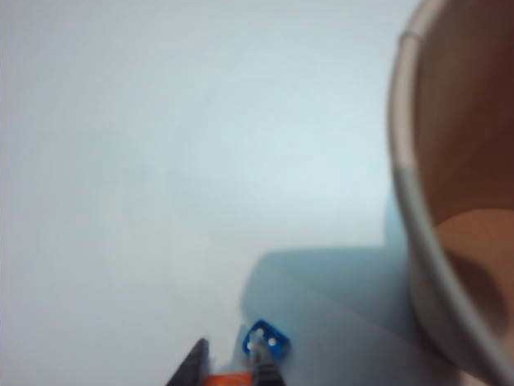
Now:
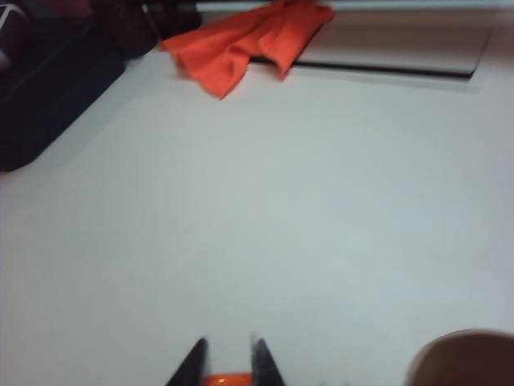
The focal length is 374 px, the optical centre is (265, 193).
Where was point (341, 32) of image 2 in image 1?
out of view
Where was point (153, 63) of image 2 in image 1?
out of view
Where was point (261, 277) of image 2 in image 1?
[145, 69]
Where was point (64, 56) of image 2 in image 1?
out of view
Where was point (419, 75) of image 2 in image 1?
out of view
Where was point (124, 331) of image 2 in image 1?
out of view
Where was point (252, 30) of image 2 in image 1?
out of view
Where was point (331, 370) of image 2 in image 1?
[251, 187]
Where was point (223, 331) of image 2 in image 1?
[83, 154]
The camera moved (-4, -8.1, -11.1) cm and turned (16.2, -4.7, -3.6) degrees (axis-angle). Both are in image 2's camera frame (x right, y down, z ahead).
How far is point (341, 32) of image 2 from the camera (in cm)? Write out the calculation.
Match in image 1: out of view, so can't triangulate
Depth by eye ≈ 52.2 cm
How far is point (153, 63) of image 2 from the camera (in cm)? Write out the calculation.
Match in image 1: out of view, so can't triangulate
Depth by eye ≈ 63.2 cm
